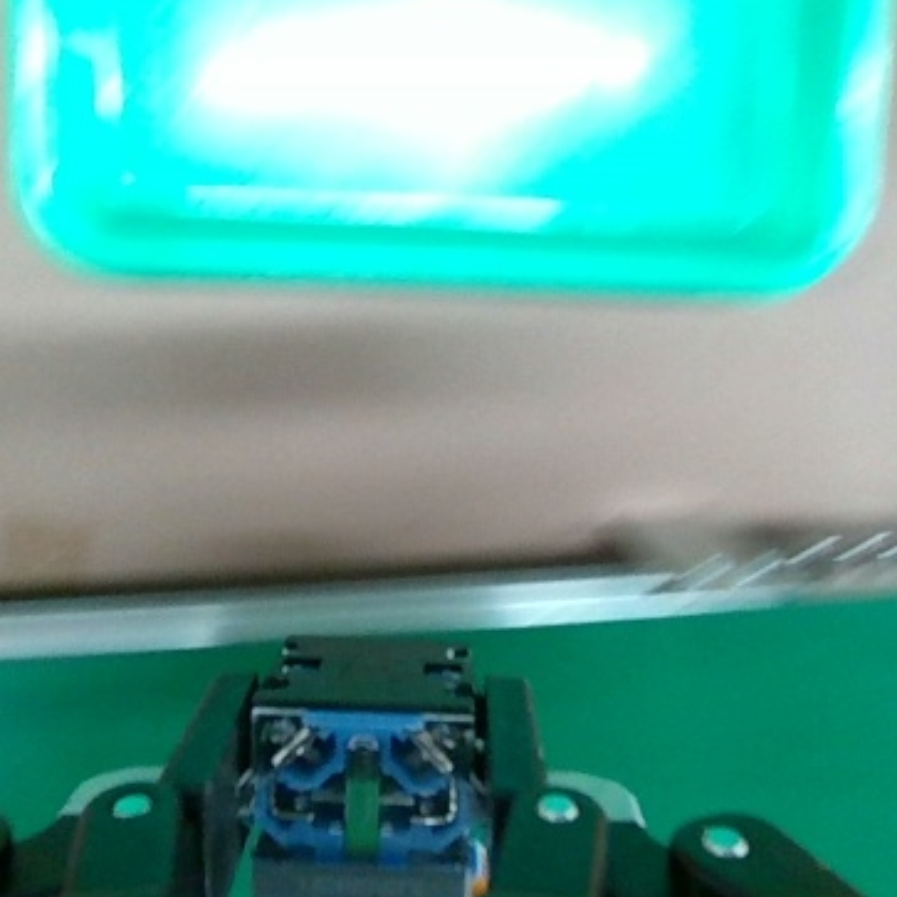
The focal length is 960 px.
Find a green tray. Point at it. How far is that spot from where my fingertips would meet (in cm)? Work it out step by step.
Where the fingertips would meet: at (376, 735), depth ≈ 16.4 cm
Green tray: at (522, 38), depth ≈ 29.6 cm
Ahead = object depth - fingertip depth = 29.6 - 16.4 = 13.2 cm
Right of the fingertips ≈ 3.7 cm
Down from the fingertips ≈ -16.8 cm
Distance = √(ahead² + right² + down²) = √(13.2² + 3.7² + (-16.8)²) = 21.7 cm
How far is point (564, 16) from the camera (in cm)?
29.5
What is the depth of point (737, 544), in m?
0.291
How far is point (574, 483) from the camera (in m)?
0.322
